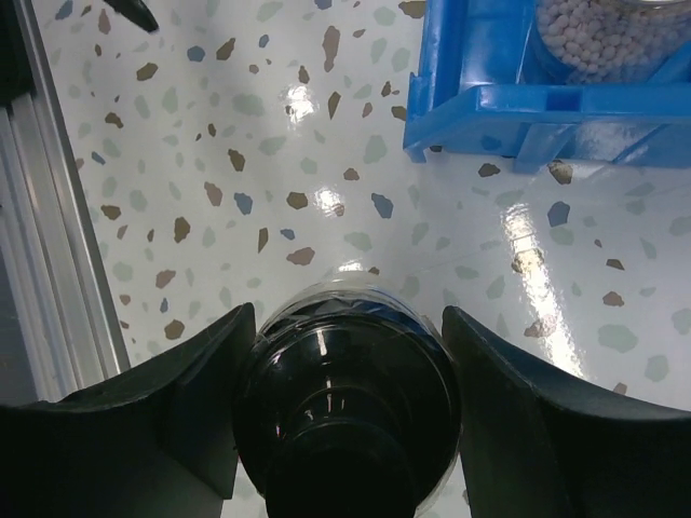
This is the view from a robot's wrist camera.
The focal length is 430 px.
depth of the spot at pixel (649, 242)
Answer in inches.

9.4 in

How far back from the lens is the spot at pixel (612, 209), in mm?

243 mm

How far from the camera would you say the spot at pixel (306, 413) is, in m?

0.087 m

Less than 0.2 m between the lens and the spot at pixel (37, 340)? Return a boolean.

False

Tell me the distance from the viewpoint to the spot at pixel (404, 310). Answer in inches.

4.7 in

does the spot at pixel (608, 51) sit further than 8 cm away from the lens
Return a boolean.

True

